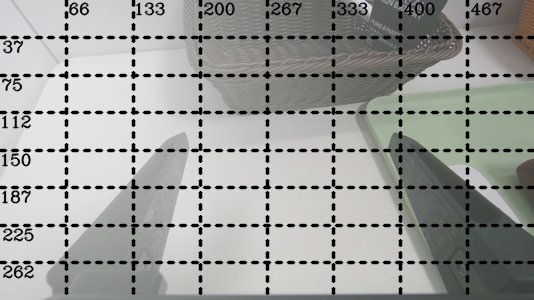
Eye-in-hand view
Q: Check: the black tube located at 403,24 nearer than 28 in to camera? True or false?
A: true
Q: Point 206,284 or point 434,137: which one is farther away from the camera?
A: point 434,137
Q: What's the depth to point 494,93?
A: about 14.6 in
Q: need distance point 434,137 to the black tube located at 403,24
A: about 5.5 in
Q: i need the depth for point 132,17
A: about 15.2 in
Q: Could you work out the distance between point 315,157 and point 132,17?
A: about 13.0 in
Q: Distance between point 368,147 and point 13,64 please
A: about 17.9 in
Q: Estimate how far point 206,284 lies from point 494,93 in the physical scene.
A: about 17.4 in
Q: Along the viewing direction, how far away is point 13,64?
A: about 13.4 in
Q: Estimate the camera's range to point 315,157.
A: about 12.3 in
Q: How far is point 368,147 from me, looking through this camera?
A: about 12.6 in
